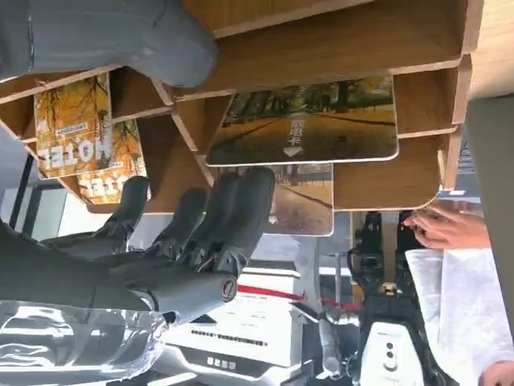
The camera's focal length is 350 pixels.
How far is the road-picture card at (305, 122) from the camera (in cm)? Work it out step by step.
True span ≈ 5.2 cm
Endpoints: (220, 127), (395, 117)
Span in the image = √((395 - 220)² + (127 - 117)²) = 175 px
Distance from the camera = focal length × true span / span in the image = 350 × 5.2 / 175 = 10.4 cm
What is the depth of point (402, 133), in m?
0.123
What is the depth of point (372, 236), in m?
1.904
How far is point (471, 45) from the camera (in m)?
0.096
